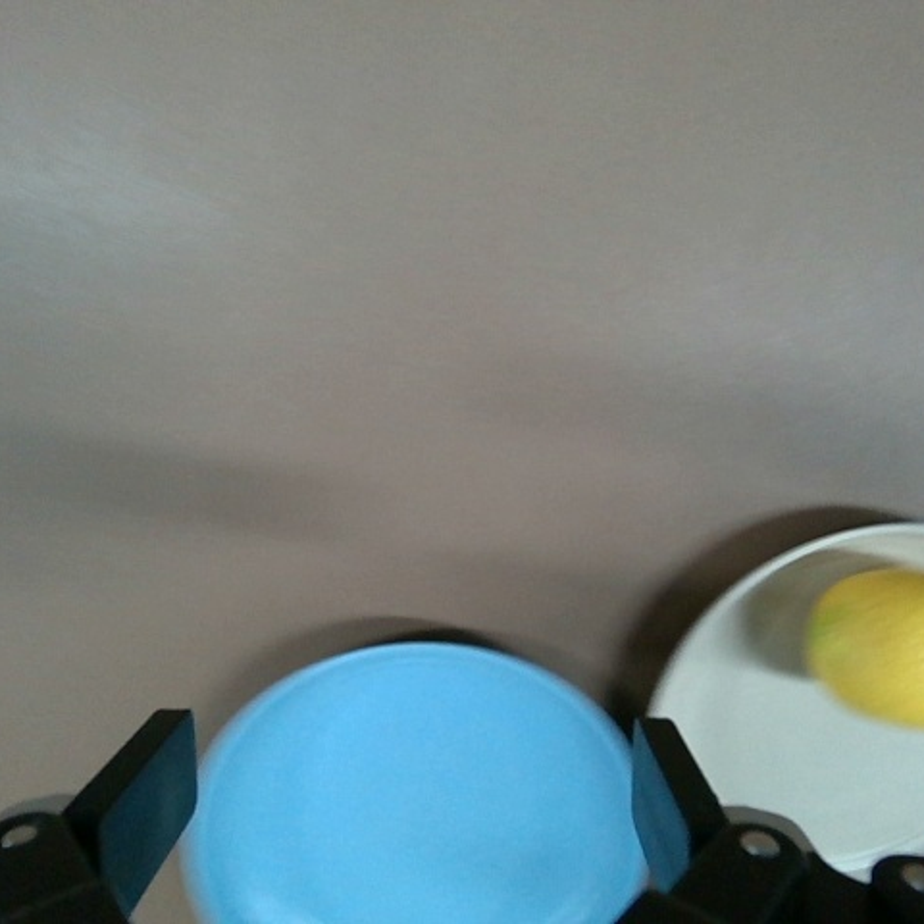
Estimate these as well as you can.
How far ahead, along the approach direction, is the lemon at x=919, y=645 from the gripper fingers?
10.4 centimeters.

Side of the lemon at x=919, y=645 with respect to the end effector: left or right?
Right.

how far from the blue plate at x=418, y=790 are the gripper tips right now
18.7 centimeters.

